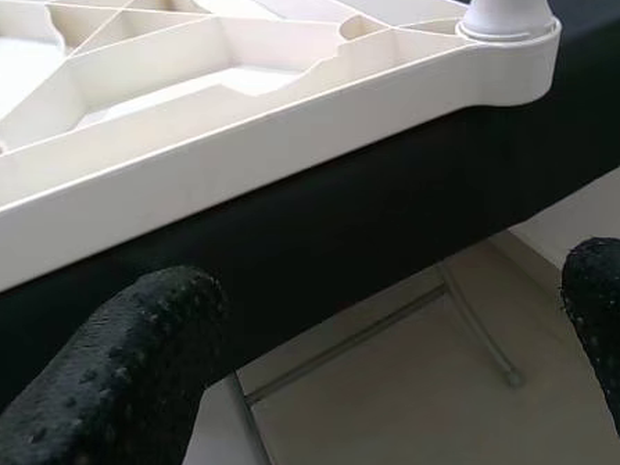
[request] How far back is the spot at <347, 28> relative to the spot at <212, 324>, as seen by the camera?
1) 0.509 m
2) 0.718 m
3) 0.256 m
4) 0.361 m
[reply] 3
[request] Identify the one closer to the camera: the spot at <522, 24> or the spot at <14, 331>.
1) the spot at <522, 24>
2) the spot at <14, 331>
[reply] 2
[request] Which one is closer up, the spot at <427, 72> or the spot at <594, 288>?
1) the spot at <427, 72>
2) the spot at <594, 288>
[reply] 2
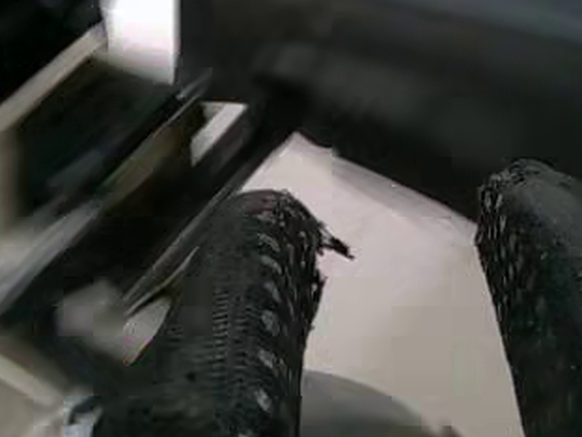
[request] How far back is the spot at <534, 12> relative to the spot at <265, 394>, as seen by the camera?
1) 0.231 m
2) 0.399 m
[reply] 1
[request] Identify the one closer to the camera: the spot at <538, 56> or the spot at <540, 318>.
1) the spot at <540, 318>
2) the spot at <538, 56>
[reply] 1
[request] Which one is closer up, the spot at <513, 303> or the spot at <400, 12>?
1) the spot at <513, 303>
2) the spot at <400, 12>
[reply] 1
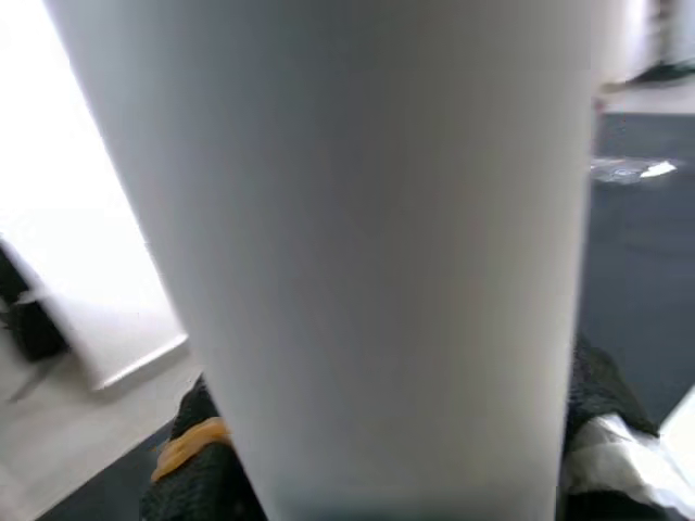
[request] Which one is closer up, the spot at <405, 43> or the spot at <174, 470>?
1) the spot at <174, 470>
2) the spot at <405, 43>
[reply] 2
